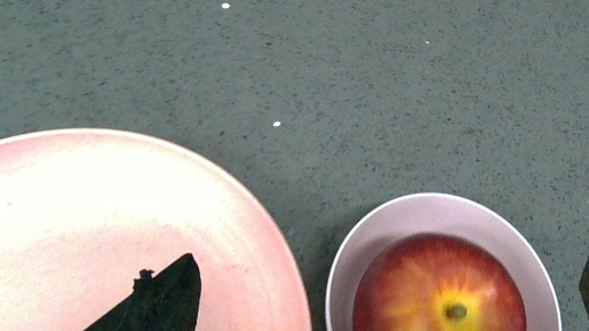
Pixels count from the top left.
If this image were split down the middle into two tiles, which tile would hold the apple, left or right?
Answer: right
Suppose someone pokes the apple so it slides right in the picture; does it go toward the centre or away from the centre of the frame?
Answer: away from the centre
